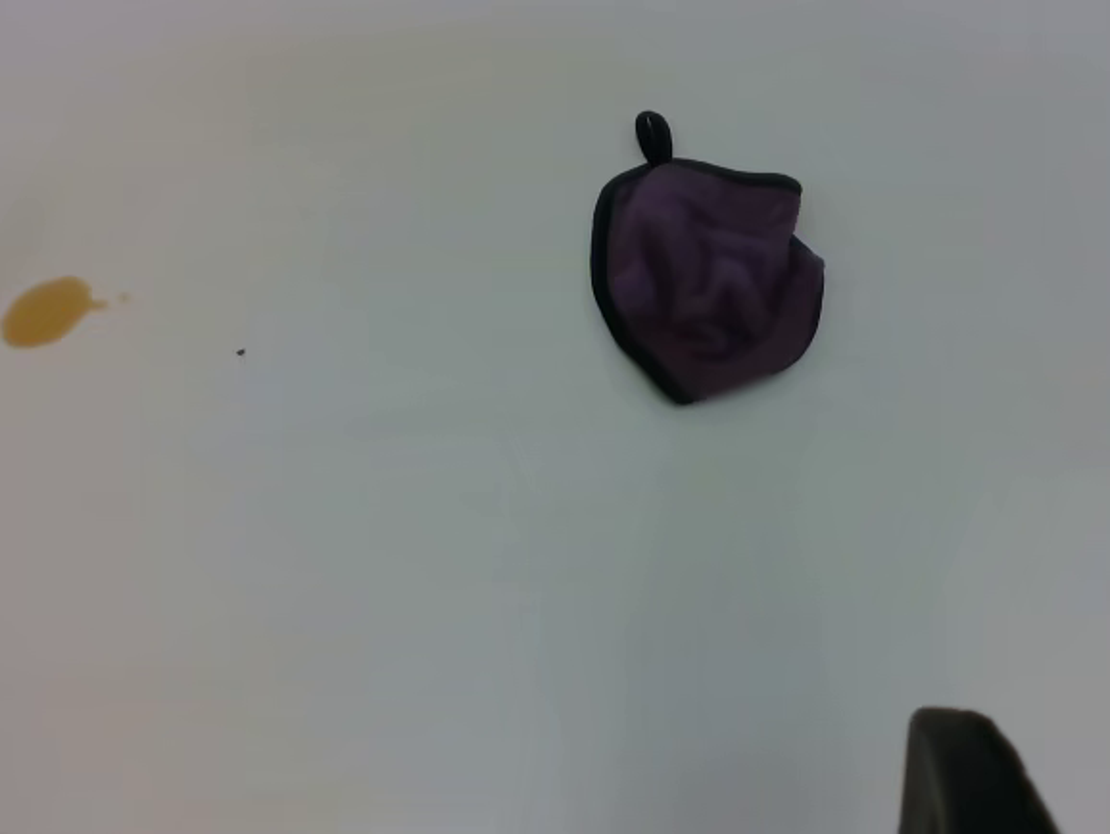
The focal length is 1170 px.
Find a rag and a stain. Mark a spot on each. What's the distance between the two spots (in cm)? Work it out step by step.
Rag: at (709, 279), depth ≈ 59.6 cm
Stain: at (48, 310), depth ≈ 59.4 cm
Offset across the image ≈ 33.4 cm
Depth offset = 59.6 - 59.4 = 0.2 cm
Distance = √(offset across the image² + depth offset²) = √(33.4² + 0.2²) = 33.4 cm
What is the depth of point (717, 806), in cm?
47.5
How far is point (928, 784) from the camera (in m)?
0.110
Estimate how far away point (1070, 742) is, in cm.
49.4
